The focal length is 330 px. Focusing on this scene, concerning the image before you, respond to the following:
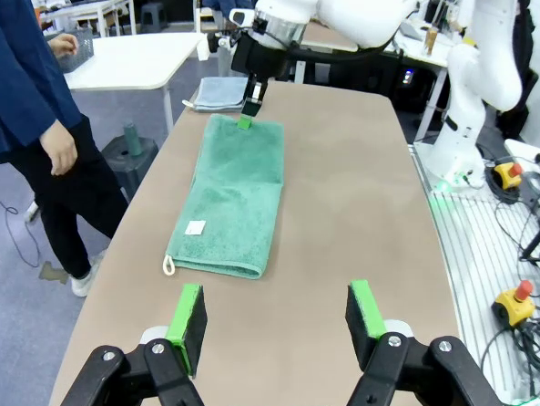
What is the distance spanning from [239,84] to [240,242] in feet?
1.83

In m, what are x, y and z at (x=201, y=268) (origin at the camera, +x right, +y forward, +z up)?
(-0.110, 0.516, -0.105)

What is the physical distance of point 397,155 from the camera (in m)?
0.76

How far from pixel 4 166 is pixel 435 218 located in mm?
2844

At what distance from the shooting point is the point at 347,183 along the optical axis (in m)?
0.68

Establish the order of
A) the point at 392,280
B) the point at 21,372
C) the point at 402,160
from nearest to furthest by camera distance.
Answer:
the point at 392,280
the point at 402,160
the point at 21,372

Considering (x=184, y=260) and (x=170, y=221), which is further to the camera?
(x=170, y=221)

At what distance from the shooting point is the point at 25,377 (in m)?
1.03

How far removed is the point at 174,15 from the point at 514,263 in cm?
478.5

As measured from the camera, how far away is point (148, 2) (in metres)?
3.84

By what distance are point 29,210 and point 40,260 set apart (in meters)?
0.41

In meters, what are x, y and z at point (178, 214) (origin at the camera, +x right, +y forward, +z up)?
(-0.168, 0.593, -0.022)

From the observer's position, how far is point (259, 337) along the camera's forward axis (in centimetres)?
44.0

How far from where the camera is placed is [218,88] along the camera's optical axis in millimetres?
914

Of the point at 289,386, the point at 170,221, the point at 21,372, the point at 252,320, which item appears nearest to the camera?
the point at 289,386

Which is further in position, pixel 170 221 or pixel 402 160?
pixel 402 160

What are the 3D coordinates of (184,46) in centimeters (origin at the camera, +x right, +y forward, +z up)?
(-36.1, 125.6, 65.9)

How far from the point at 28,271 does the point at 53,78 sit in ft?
4.19

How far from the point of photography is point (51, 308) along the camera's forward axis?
129.7 centimetres

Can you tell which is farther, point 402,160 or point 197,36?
point 197,36

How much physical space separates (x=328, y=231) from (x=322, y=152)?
23.4cm

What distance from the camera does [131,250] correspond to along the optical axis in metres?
0.53

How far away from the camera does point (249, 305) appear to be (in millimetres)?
474
